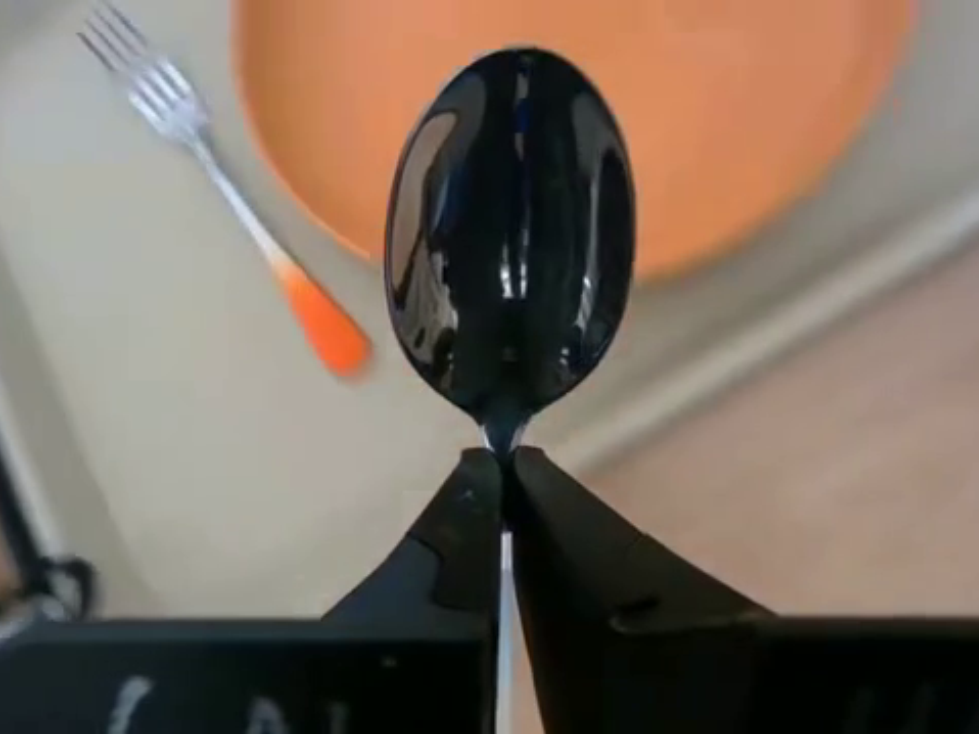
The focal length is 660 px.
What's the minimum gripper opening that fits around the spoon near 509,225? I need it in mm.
50
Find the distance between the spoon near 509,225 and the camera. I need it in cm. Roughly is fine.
10
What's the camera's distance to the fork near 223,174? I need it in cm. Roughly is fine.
32
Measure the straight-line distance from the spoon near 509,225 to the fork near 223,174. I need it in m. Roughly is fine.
0.26
